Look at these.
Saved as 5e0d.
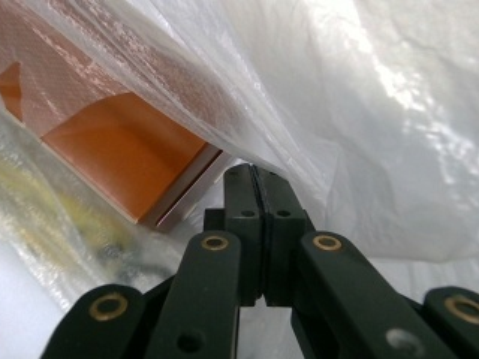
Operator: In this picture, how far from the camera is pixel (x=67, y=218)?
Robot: about 12.4 centimeters
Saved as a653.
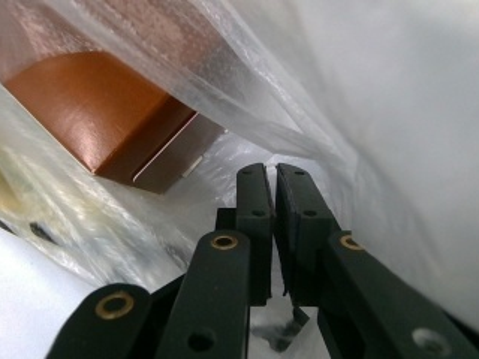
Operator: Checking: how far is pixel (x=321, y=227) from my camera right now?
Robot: about 7.7 centimeters
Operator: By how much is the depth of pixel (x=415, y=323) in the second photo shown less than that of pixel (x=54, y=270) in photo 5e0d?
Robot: 7.1 centimeters
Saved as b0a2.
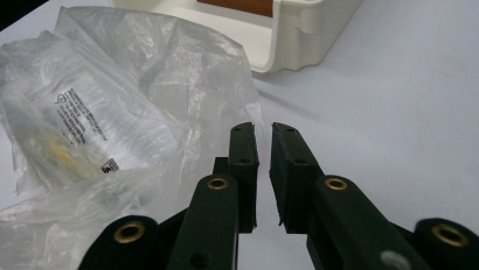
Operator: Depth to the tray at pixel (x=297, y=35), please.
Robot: about 20.7 centimeters
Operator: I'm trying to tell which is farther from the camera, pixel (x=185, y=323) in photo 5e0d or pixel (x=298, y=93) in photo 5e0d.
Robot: pixel (x=298, y=93) in photo 5e0d
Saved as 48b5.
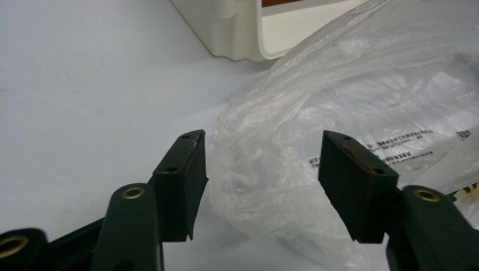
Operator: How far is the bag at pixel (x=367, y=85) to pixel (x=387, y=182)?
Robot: about 20.5 centimeters
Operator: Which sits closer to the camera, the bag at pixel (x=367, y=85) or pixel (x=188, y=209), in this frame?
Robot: pixel (x=188, y=209)
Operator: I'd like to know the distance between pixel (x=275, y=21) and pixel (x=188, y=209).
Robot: about 28.3 centimeters
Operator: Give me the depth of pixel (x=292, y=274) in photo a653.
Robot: about 8.1 centimeters
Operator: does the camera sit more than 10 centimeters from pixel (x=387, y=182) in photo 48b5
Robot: no
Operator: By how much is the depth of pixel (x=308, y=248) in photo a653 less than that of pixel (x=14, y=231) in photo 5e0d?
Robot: 5.3 centimeters
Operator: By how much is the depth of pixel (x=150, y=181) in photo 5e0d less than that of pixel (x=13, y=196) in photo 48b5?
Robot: 5.9 centimeters
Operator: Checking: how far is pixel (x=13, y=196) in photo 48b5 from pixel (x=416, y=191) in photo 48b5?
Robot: about 21.1 centimeters
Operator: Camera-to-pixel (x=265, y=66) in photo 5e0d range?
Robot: about 16.0 centimeters
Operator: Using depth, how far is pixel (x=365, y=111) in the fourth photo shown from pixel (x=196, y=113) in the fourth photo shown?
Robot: about 15.4 centimeters
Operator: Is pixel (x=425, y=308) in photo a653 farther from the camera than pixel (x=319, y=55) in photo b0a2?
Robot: no
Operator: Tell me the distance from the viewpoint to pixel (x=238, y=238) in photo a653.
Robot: about 7.3 centimeters
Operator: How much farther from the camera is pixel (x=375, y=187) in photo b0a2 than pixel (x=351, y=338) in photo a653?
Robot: 11.2 centimeters
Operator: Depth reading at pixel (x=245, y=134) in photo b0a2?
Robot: about 9.8 centimeters
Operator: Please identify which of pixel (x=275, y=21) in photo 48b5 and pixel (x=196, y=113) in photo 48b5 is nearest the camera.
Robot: pixel (x=196, y=113) in photo 48b5
